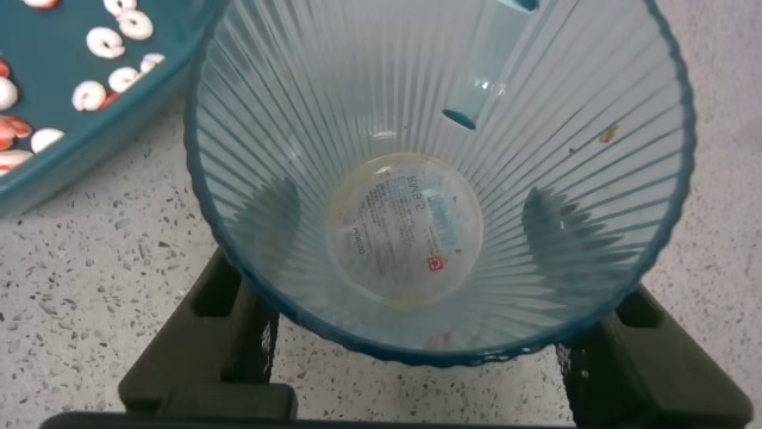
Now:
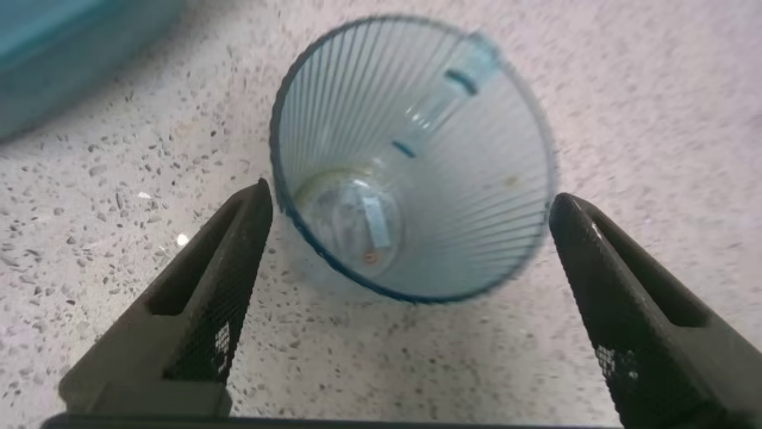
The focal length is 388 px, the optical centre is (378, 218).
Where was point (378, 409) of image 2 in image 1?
out of view
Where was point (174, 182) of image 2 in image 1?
[190, 232]
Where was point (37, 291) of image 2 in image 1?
[74, 336]
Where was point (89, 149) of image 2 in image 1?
[114, 205]
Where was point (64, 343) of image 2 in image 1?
[99, 381]
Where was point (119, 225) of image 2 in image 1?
[143, 273]
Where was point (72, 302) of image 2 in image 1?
[104, 344]
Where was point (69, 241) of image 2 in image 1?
[100, 289]
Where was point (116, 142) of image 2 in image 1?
[137, 197]
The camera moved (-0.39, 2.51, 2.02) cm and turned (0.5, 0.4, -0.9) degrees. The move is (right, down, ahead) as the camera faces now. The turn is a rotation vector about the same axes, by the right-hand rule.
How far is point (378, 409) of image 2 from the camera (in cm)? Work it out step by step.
Match in image 1: out of view, so can't triangulate
Depth by eye ≈ 19.0 cm
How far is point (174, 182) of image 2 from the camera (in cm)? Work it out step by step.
Match in image 1: (190, 232)
Lens distortion: small
With the camera's turn undone = (190, 232) rotated by (-0.5, -0.4, 0.9) degrees = (186, 232)
Shift in y = 232 − 182 = 50 px
Pixels from centre = 232 − 218 = 14 px
Depth = (focal length × move down − pixels from centre × move ahead) / shift = (388 × 2.51 − 14 × 2.02) / 50 = (973.88 − 28.28) / 50 = 945.6 / 50 = 18.9 cm
